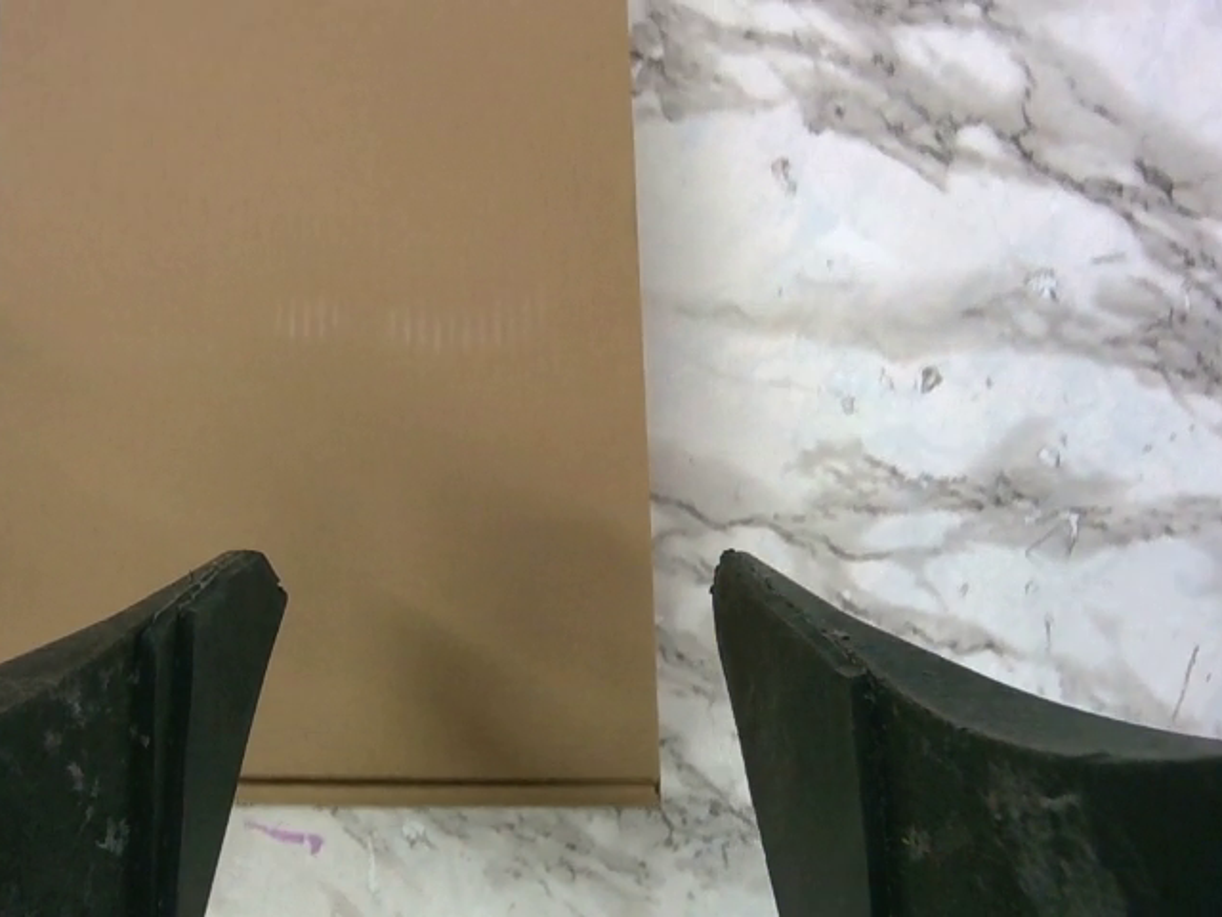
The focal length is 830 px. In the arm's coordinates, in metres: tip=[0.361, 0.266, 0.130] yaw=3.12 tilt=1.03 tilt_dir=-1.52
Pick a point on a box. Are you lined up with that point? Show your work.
Box: pixel (314, 333)
Where the gripper would land if lowered vertically: (526, 574)
Error right in the image ≈ -0.054 m
Error up in the image ≈ 0.063 m
Image right, in the arm's axes = (cos(yaw), sin(yaw)) = (cos(3.12), sin(3.12)) = (-1.000, 0.022)
Image up, in the arm's axes = (-sin(yaw), cos(yaw)) = (-0.022, -1.000)
Move = error right × image right + error up × image up = -0.054 × (-1.000, 0.022) + 0.063 × (-0.022, -1.000) = (0.053, -0.064) m
Goal = tip + move = (0.361, 0.266) + (0.053, -0.064) = (0.414, 0.202) m
Distance to move = √(0.053² + (-0.064)²) = 0.083 m
Lined up (within 0.02 m)? 0.083 ≥ 0.02, so no
